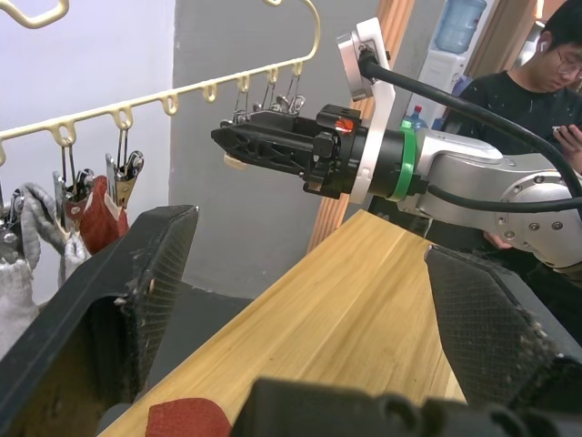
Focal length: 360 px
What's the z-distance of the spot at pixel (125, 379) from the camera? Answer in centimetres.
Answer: about 6.8 cm
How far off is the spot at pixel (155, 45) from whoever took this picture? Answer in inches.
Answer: about 36.5 in
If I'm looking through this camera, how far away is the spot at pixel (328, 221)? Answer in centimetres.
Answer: about 73.4 cm
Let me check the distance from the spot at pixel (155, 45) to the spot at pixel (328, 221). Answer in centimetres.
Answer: about 64.8 cm
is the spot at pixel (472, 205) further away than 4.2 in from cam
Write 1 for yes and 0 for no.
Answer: 1
